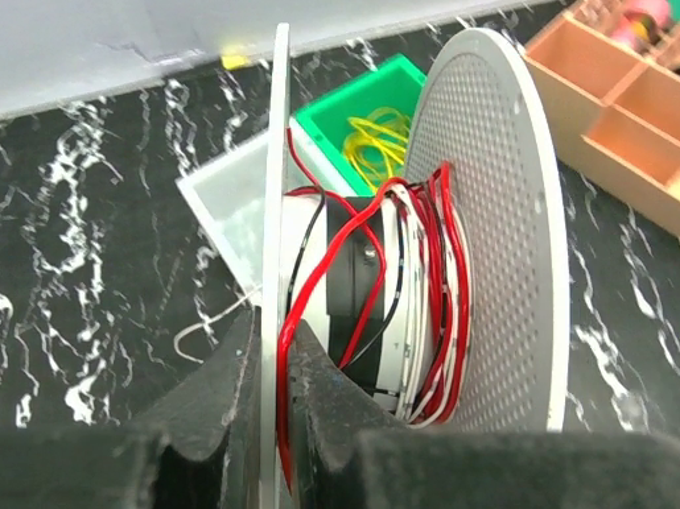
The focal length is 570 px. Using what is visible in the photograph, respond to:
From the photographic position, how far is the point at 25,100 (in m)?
0.626

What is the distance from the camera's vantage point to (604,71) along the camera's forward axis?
0.542 m

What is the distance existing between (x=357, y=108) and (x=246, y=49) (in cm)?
19.2

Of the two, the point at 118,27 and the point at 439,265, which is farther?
the point at 118,27

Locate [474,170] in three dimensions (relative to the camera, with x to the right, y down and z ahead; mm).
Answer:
(40, -25, 177)

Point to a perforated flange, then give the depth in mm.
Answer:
(499, 203), 160 mm

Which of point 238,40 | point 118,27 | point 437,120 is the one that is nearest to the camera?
point 437,120

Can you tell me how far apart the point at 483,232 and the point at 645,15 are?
547 millimetres

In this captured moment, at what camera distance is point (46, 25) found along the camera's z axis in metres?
0.568

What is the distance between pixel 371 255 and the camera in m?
0.175

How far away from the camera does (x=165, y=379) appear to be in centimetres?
48.9

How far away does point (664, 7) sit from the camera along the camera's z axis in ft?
1.973

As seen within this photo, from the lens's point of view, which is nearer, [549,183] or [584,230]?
[549,183]

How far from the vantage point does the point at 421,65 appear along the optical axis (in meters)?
0.635

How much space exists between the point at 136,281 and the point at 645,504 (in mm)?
541

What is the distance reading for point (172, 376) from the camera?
491 mm

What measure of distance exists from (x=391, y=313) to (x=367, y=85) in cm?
39.6

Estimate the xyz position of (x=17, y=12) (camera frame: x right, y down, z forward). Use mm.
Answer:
(-326, -246, 548)
